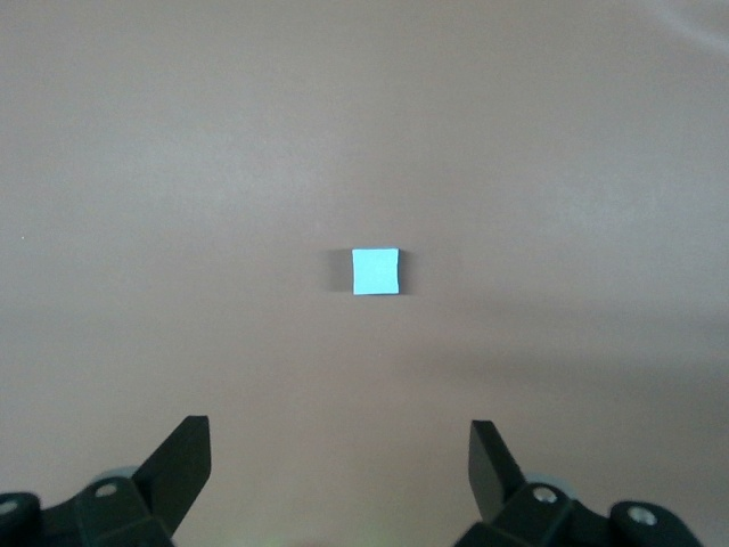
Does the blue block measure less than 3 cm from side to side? no
